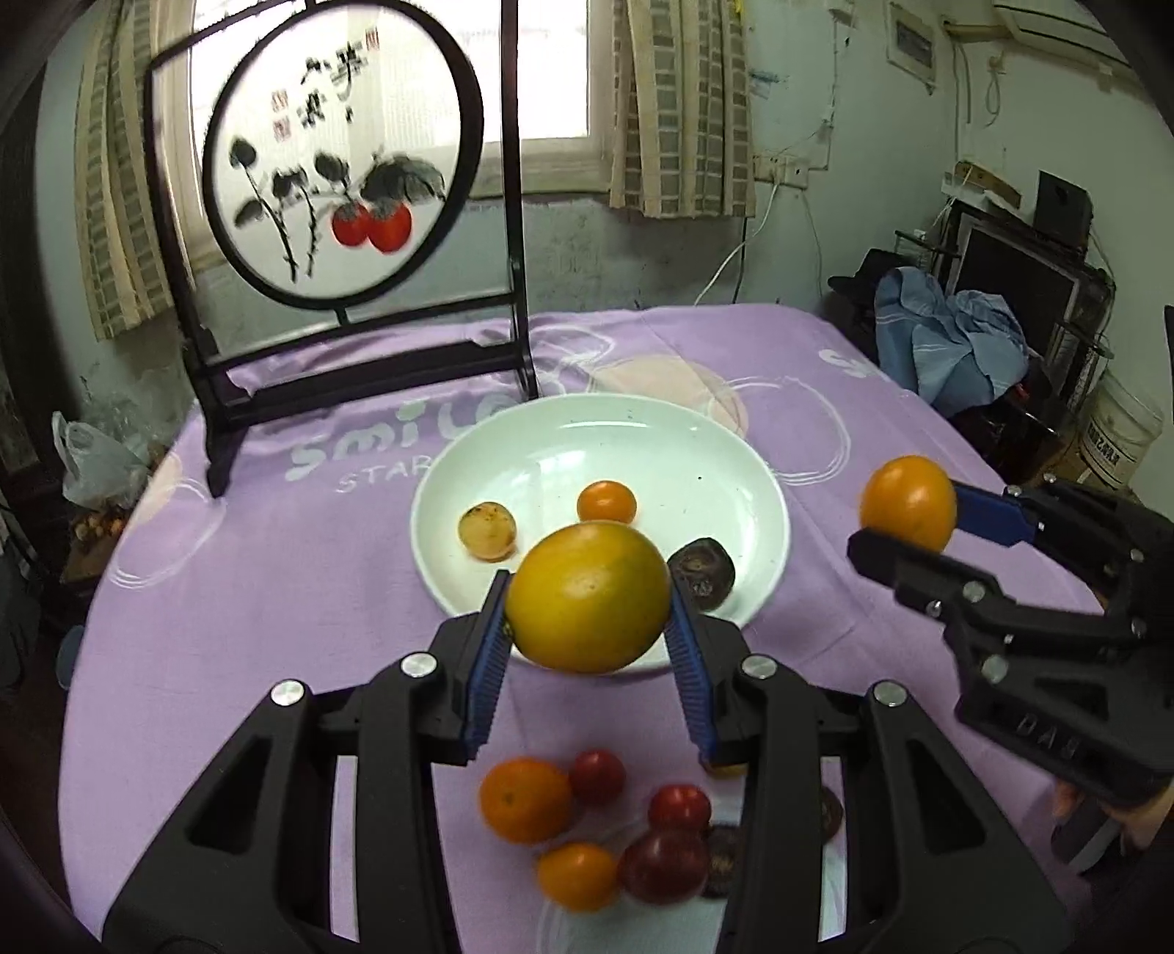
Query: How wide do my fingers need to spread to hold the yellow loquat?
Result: 3.8 centimeters
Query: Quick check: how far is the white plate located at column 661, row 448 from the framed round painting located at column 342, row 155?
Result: 36.8 centimeters
